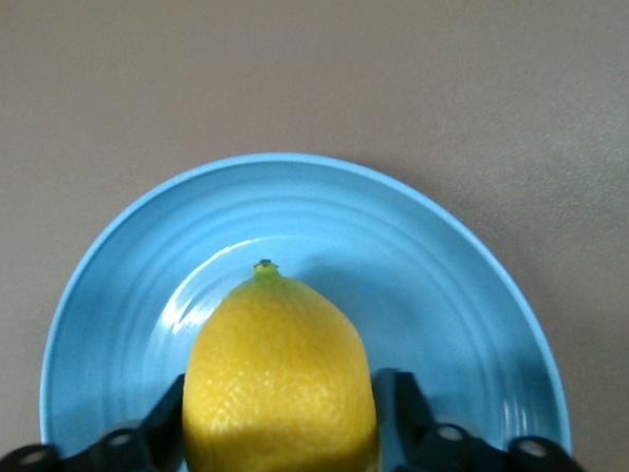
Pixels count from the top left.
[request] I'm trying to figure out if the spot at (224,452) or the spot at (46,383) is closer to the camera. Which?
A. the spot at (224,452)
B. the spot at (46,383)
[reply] A. the spot at (224,452)
